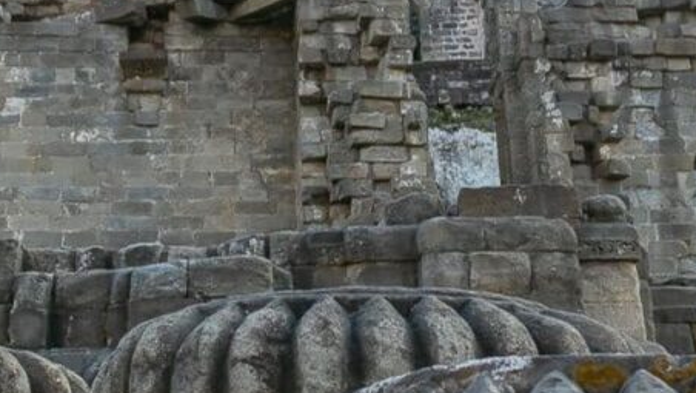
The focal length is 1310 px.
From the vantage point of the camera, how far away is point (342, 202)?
14.1m

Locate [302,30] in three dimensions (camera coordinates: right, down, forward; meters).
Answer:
(-0.53, -1.92, 15.08)

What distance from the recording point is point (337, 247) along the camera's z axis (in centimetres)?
769

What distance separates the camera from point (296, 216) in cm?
1480

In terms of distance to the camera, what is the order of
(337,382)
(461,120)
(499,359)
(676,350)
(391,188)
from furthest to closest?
(461,120) → (391,188) → (676,350) → (337,382) → (499,359)

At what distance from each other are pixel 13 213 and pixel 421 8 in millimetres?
15016

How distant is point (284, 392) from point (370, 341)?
0.85 ft

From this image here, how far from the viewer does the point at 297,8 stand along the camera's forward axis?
50.3ft

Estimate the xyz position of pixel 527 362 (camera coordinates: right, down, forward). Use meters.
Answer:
(0.36, 0.33, 2.63)

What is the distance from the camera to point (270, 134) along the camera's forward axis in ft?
50.7

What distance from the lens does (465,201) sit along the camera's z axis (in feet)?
26.4

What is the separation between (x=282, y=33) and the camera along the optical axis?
52.3 ft

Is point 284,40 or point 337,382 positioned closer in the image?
point 337,382

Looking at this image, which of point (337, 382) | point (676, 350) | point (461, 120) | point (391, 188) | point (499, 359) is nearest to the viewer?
point (499, 359)

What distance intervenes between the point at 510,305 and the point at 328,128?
10.9m

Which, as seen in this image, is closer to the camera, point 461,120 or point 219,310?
point 219,310

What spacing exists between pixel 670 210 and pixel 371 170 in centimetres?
324

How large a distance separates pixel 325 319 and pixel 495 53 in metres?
13.1

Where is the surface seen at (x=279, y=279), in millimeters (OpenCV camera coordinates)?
(-378, 457, 7238)

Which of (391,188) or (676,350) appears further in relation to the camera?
(391,188)

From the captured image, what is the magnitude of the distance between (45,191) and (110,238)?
1.00 metres

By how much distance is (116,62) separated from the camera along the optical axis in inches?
615

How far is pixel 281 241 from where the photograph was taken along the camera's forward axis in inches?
310
